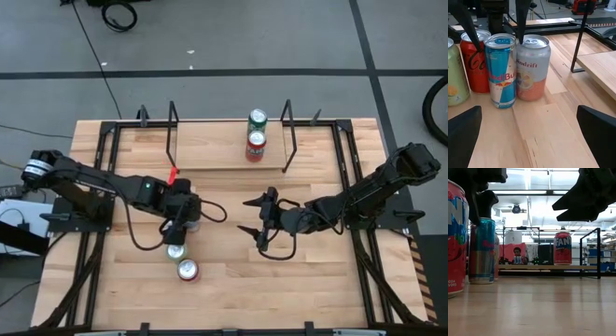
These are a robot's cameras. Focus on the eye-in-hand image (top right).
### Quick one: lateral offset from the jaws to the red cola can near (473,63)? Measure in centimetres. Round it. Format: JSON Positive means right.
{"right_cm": -9}

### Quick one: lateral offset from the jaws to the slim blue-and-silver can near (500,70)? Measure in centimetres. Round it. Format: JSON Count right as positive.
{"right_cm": -4}

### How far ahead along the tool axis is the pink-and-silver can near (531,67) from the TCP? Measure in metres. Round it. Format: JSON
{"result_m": 0.16}

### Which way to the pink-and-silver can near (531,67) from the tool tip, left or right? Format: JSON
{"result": "right"}

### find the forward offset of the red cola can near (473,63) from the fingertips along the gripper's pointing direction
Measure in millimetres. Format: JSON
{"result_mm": 179}

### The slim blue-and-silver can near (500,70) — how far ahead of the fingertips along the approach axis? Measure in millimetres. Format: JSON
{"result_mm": 143}

